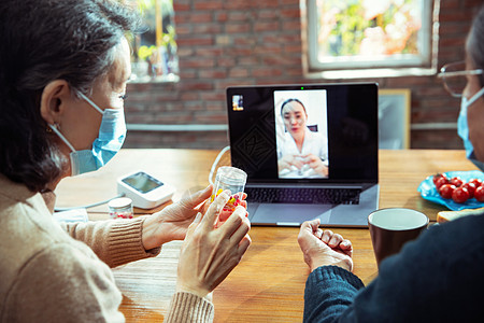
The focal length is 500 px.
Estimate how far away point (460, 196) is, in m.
1.339
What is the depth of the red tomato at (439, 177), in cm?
144.2
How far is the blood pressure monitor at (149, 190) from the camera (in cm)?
153.7
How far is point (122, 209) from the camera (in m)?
1.375
